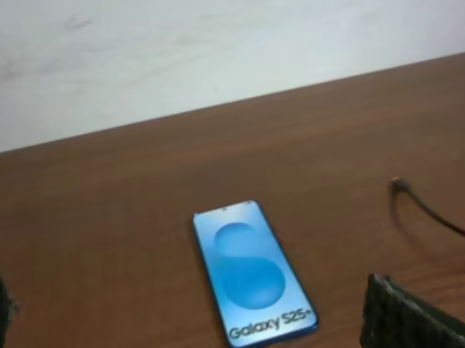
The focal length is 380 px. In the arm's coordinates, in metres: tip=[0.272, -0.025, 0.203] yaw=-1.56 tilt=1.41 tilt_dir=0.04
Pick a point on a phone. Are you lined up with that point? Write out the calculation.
Phone: at (265, 308)
Going straight down, the gripper lands: below the picture
Offset right in the picture ≈ 0.028 m
Offset up in the picture ≈ 0.128 m
Picture right, in the arm's axes = (cos(yaw), sin(yaw)) = (cos(-1.56), sin(-1.56)) = (0.011, -1.000)
Picture up, in the arm's axes = (-sin(yaw), cos(yaw)) = (1.000, 0.011)
Move = offset right · picture right + offset up · picture up = 0.028 · (0.011, -1.000) + 0.128 · (1.000, 0.011) = (0.128, -0.027) m
Target = tip + move = (0.272, -0.025) + (0.128, -0.027) = (0.400, -0.052) m
Distance to move = √(0.128² + (-0.027)²) = 0.131 m
Lined up (within 0.02 m)? 0.131 ≥ 0.02, so no
